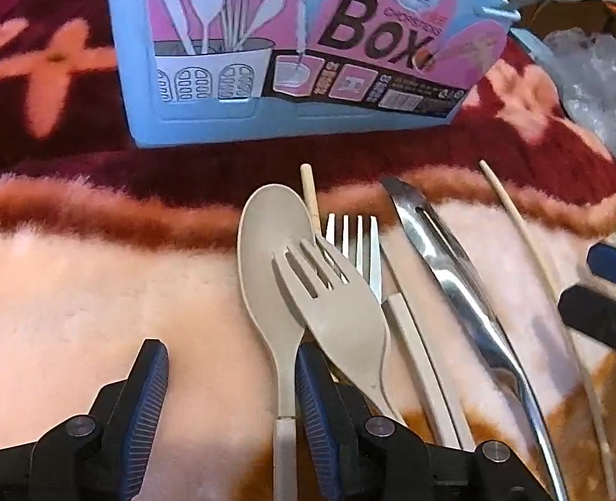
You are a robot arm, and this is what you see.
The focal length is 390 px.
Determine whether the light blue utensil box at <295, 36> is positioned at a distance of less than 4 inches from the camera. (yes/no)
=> No
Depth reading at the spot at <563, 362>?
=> I'd estimate 5.9 inches.
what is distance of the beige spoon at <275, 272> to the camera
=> I'd say 5.2 inches.
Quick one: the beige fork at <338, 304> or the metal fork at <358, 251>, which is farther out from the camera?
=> My answer is the metal fork.
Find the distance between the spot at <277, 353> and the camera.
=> 4.8 inches.
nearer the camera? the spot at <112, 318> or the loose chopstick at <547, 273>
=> The spot at <112, 318> is closest.
